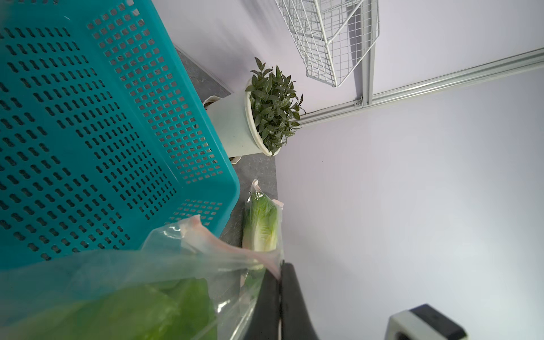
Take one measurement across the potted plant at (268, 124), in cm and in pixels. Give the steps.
Physical size ≈ 14.9 cm
Endpoints: (235, 92), (286, 142)
Size in pixels = √((286 - 235)² + (142 - 92)²) = 71 px
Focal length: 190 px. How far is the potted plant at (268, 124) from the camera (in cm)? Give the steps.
Depth = focal length × physical size / size in pixels = 190 × 14.9 / 71 = 39.9 cm
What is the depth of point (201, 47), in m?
0.45
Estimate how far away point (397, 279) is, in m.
0.63
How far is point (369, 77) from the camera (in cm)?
57.3
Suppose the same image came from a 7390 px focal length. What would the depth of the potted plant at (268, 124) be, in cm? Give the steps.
Depth = focal length × physical size / size in pixels = 7390 × 14.9 / 71 = 1550.9 cm
